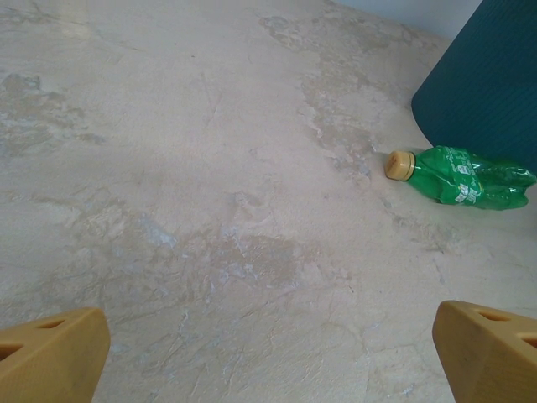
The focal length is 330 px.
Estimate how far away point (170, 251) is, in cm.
23.2
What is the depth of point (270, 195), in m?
0.290
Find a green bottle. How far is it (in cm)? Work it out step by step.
Location: (450, 175)
Endpoints: (385, 165), (526, 188)
Apparent span = √((526 - 385)² + (188 - 165)²) = 143 px
Physical span ≈ 15.6 cm
Distance from the camera = focal length · physical span / apparent span = 330 · 15.6 / 143 = 36.0 cm
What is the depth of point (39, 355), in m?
0.071
